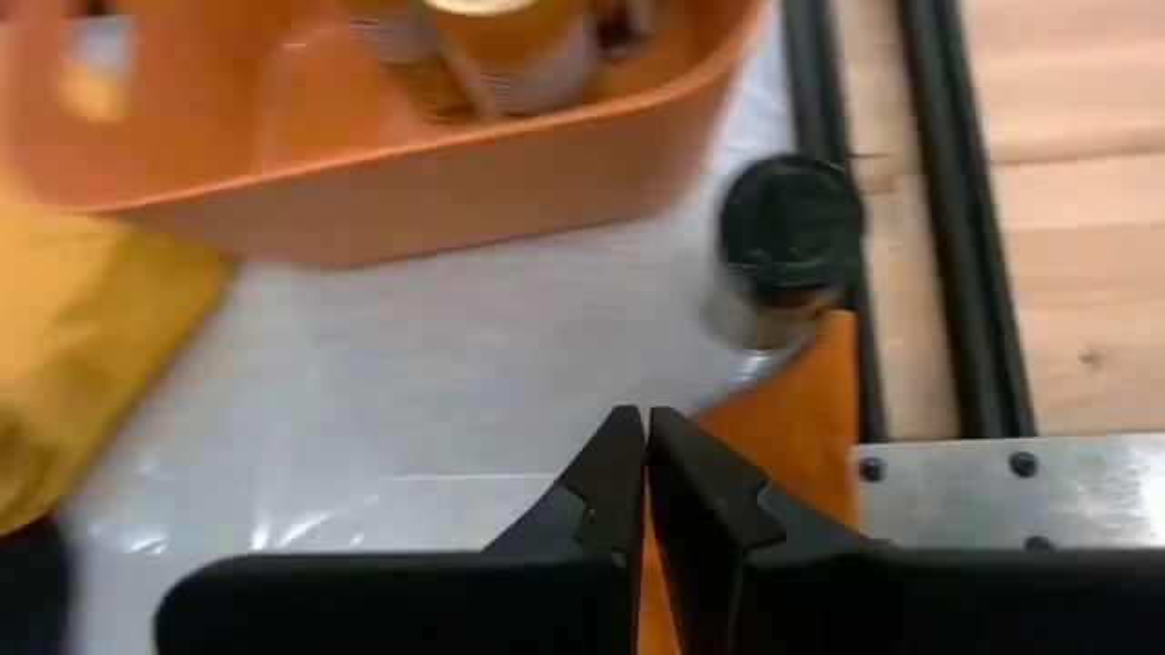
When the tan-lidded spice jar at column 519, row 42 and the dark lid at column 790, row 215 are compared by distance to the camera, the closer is the dark lid.
